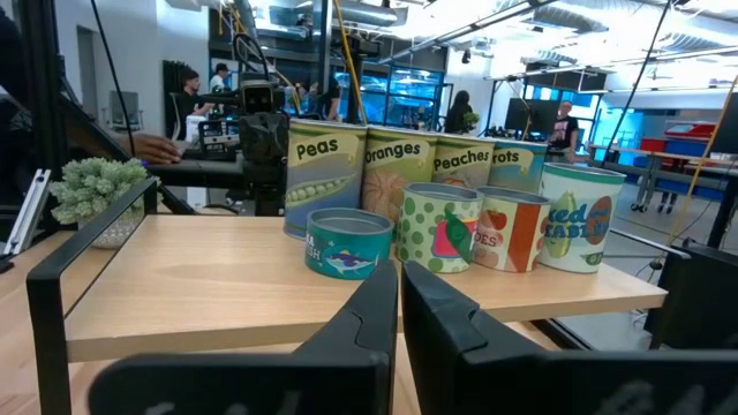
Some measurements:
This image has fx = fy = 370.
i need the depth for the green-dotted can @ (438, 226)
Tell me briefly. Somewhere near 0.275 meters.
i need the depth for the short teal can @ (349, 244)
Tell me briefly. Somewhere near 0.249 meters.
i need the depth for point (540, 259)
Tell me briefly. Somewhere near 0.328 meters.
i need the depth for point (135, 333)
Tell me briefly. Somewhere near 0.171 meters.
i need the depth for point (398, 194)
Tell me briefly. Somewhere near 0.329 meters.
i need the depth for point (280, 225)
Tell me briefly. Somewhere near 0.355 meters.
